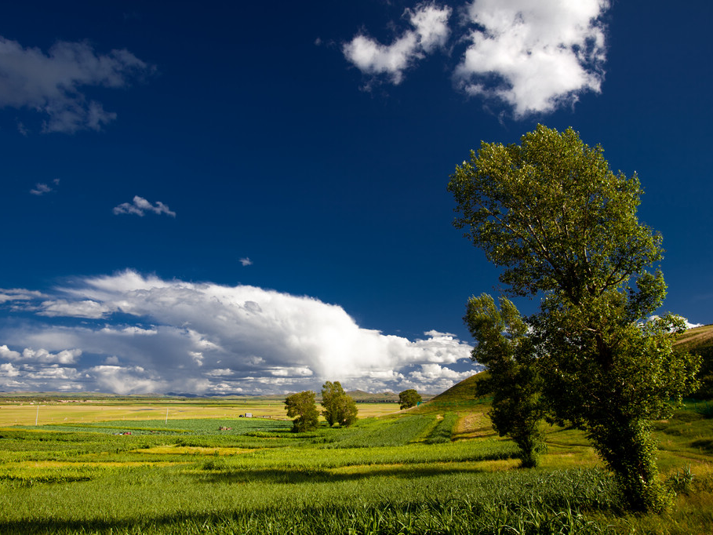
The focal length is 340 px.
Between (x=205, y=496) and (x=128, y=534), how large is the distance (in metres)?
9.94

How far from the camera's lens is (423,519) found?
31.7 ft

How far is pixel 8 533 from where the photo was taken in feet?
42.6

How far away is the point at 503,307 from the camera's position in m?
37.2

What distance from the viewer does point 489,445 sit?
43.4 metres

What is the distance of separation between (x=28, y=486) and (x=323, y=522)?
96.4 ft

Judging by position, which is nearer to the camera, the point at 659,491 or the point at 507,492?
the point at 659,491

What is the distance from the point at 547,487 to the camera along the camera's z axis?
16112 millimetres

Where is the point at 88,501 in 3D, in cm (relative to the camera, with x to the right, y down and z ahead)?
(-1521, 1323, 1858)

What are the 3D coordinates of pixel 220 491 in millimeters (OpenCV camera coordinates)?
(-8637, 14076, 21038)

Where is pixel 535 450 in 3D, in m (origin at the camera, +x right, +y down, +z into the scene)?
(14.75, 15.20, 28.97)

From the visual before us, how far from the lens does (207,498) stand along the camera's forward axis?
745 inches

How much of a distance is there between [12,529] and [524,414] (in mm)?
32684

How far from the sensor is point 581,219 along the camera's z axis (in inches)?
636

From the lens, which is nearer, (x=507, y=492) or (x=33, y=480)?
(x=507, y=492)

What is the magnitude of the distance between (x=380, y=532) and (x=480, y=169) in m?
16.8

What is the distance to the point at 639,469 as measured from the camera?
13.2 meters

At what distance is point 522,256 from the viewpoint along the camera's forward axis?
1728cm

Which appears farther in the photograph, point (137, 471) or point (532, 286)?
point (137, 471)

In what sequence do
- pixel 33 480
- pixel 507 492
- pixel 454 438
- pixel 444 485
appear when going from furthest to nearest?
1. pixel 454 438
2. pixel 33 480
3. pixel 444 485
4. pixel 507 492

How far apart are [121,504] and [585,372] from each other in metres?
23.6

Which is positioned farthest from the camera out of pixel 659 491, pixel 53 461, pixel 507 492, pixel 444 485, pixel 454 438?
pixel 454 438

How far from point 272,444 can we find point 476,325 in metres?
43.7
